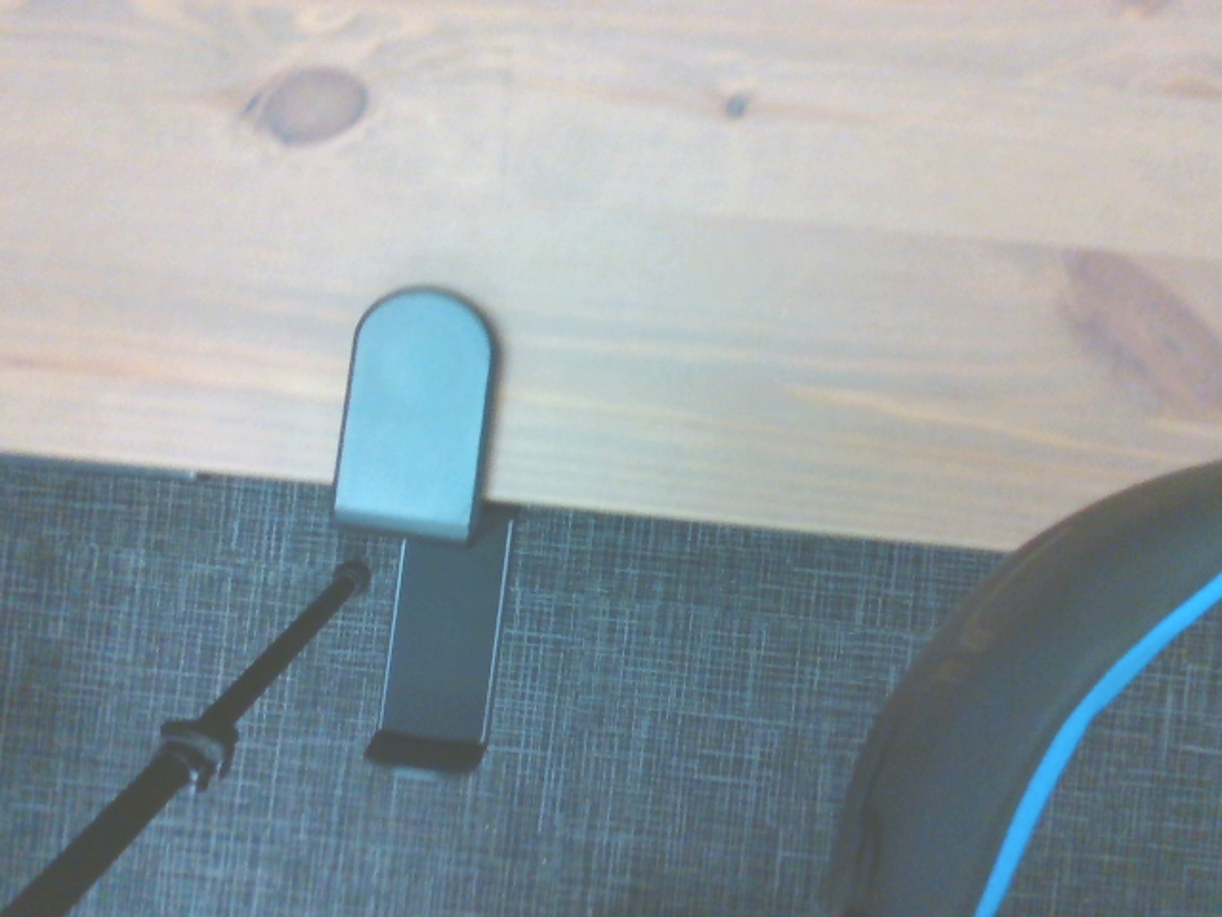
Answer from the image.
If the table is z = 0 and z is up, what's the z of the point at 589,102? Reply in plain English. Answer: Its height is 0.0 inches.
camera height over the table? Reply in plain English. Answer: It's 12.3 inches up.
